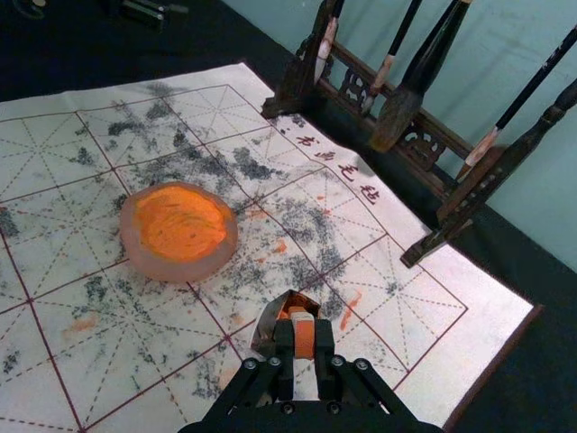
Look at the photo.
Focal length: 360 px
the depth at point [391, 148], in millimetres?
Somewhere near 366 millimeters.

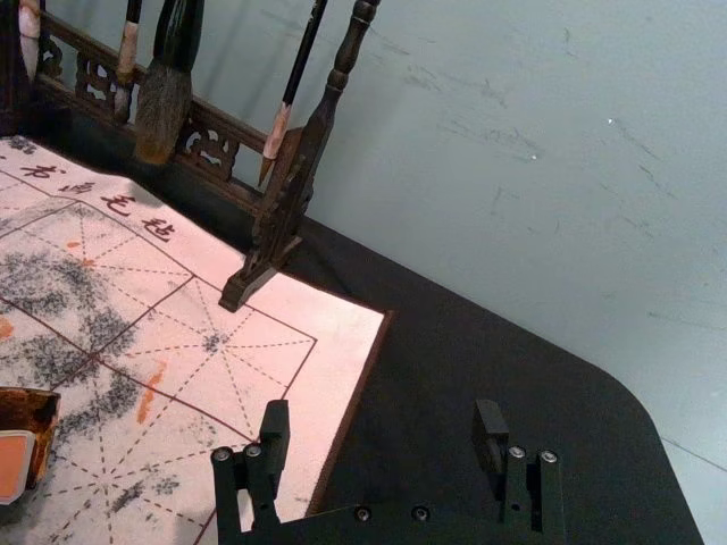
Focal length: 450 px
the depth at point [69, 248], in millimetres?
Somewhere near 286 millimeters.

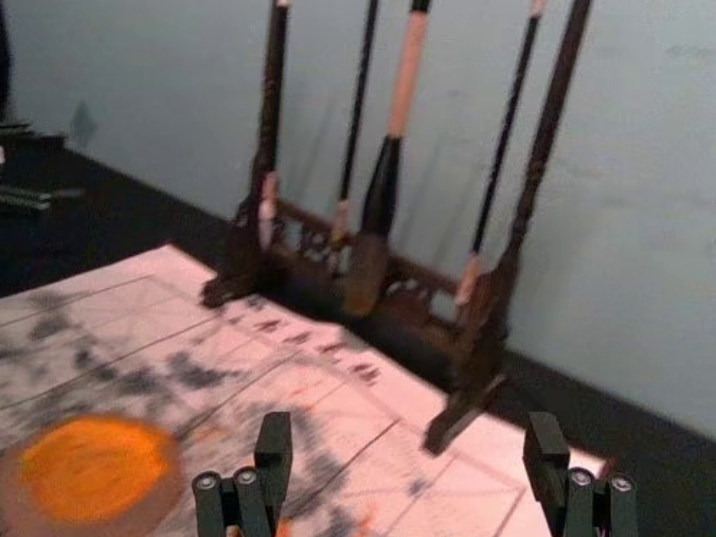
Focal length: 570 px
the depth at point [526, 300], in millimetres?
Somewhere near 516 millimeters.

